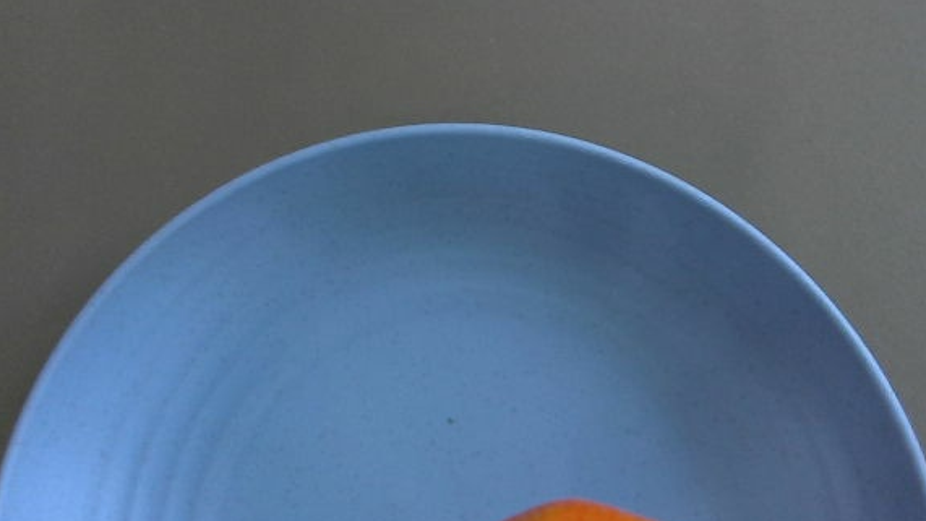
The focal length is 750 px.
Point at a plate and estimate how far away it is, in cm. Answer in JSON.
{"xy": [415, 335], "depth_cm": 20.3}
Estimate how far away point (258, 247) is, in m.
0.20
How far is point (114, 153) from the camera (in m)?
0.22
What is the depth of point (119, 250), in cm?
21.7
